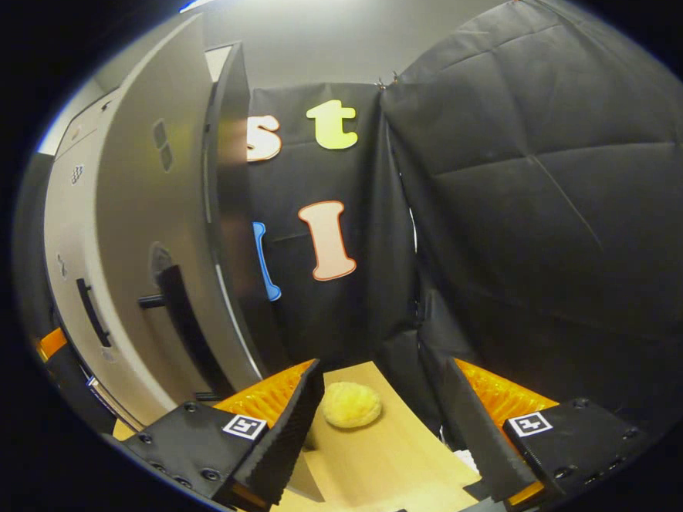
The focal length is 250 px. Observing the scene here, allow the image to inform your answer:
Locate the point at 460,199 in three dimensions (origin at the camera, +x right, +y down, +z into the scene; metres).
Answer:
(0.323, -0.182, 0.618)

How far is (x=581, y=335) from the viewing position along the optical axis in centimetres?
31.5

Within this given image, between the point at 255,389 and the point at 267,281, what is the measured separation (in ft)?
2.351

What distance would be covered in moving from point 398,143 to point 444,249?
1.645 feet

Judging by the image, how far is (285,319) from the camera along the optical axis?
84.0 centimetres

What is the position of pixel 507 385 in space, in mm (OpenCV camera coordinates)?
(77, 73, 86)

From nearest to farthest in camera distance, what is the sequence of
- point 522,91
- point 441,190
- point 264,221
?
1. point 522,91
2. point 441,190
3. point 264,221

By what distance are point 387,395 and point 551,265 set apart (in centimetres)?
64.1

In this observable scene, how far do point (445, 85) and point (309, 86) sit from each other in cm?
61.1

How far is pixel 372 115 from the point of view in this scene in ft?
3.008

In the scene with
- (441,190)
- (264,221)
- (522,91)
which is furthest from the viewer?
(264,221)

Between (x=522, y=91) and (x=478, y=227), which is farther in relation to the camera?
(x=478, y=227)

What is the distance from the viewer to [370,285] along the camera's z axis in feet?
3.128

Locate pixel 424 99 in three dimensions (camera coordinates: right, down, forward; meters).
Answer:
(0.249, -0.599, 0.644)

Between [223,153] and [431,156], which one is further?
[431,156]

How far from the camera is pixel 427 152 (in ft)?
2.292

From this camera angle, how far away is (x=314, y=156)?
33.97 inches

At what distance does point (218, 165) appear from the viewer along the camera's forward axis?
33.2cm

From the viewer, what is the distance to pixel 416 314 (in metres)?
0.949

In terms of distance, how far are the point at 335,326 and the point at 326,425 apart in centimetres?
42.0

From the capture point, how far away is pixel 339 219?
2.917 ft

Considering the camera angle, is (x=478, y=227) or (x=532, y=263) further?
(x=478, y=227)

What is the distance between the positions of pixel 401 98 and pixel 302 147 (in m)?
0.441
